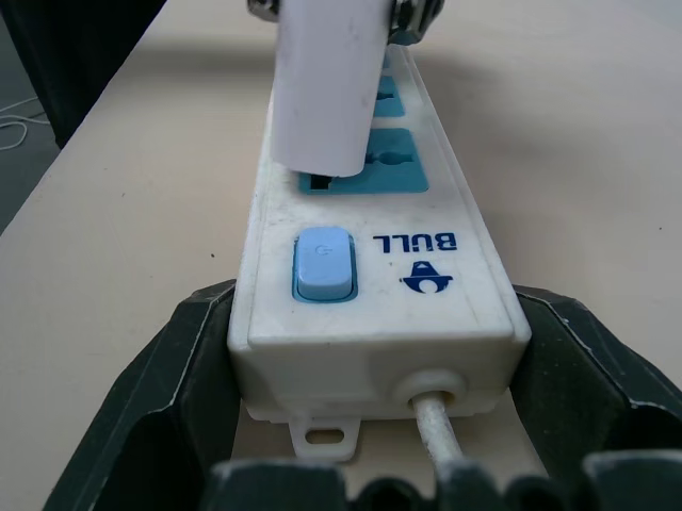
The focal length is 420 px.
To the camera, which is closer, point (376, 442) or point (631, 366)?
point (631, 366)

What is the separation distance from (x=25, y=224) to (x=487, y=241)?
0.155 m

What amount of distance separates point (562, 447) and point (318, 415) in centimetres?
4.5

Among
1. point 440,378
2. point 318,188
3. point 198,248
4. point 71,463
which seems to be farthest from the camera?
point 198,248

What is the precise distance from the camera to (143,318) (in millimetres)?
120

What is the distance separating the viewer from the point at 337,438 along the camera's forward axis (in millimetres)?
93

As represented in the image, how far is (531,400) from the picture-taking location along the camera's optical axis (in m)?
0.076

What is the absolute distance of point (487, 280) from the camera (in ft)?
0.267

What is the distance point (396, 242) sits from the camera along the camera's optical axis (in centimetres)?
8.9

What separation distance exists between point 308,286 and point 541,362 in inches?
1.71

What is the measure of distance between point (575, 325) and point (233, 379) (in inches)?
2.40

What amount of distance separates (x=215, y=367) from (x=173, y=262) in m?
0.077

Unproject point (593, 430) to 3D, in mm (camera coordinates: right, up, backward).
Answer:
(39, -27, -63)

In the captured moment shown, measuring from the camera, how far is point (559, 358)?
69 mm

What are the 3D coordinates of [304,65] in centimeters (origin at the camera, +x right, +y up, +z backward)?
(-0.6, 3.7, -8.2)

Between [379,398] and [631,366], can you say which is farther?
[379,398]

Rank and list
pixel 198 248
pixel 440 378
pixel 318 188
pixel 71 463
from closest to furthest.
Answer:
pixel 71 463
pixel 440 378
pixel 318 188
pixel 198 248

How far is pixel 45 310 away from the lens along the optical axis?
12.1cm

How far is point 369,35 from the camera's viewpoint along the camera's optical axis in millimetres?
80

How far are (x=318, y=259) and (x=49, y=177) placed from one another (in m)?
0.148

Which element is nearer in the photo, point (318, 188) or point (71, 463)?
point (71, 463)

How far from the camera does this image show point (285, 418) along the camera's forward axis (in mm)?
88

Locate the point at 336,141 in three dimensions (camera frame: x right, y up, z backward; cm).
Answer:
(0.0, 2.5, -9.1)
